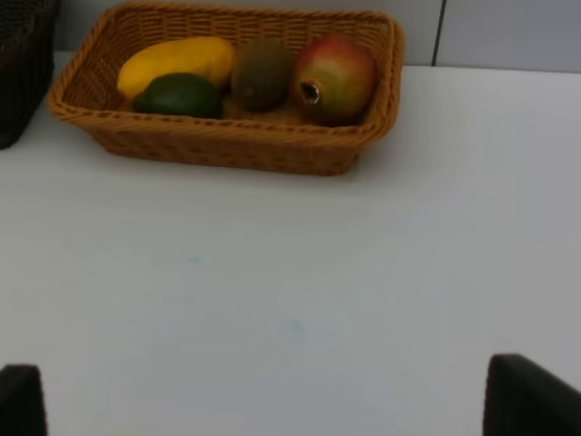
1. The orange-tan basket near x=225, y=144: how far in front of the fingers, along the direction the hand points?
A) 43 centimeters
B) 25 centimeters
A) 43 centimeters
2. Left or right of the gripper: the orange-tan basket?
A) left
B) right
A) left
